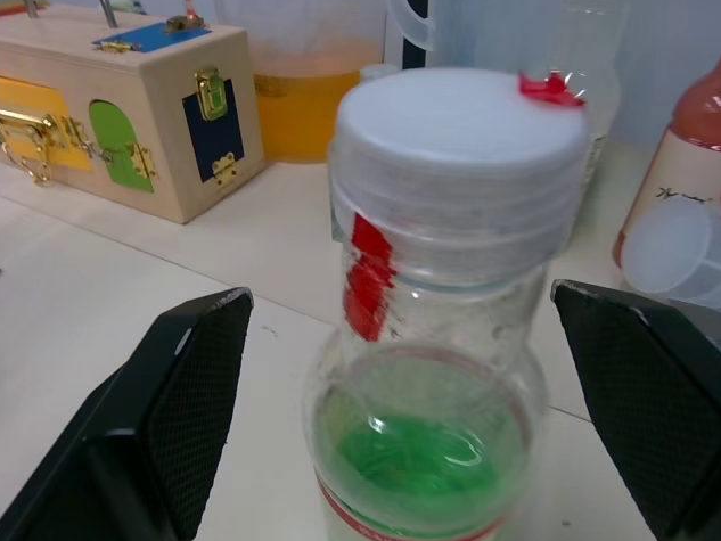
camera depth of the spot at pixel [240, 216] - 38.3 cm
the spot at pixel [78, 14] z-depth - 41.0 cm
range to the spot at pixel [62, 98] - 35.5 cm
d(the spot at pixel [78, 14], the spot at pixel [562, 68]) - 42.8 cm
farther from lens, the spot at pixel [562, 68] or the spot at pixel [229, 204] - the spot at pixel [229, 204]
